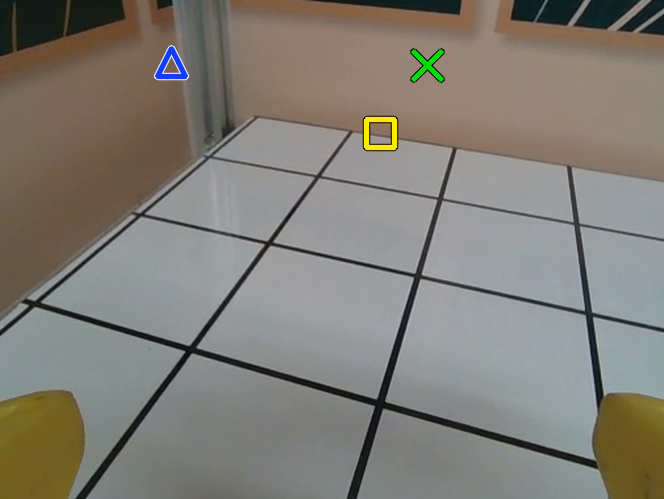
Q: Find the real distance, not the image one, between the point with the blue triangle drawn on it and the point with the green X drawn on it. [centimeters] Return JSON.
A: {"estimate_cm": 23.4}
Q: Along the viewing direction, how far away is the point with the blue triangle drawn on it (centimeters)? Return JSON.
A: {"estimate_cm": 47.2}
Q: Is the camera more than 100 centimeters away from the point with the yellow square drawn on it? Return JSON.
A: {"estimate": false}
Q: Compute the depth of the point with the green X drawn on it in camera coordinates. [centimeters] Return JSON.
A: {"estimate_cm": 45.9}
